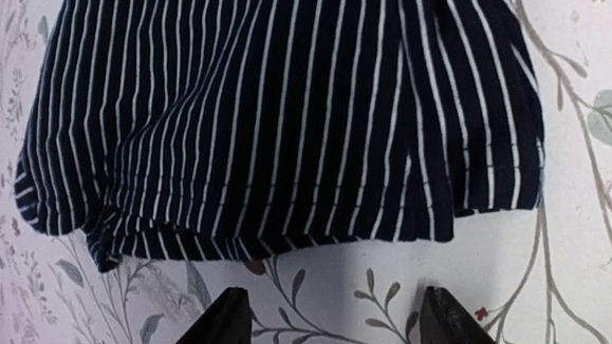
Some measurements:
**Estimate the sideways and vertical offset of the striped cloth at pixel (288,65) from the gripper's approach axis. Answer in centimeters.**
1.4 cm to the left, 5.9 cm up.

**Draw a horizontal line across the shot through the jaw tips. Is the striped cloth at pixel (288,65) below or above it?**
Above.

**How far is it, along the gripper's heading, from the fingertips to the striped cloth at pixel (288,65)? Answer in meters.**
0.035 m.

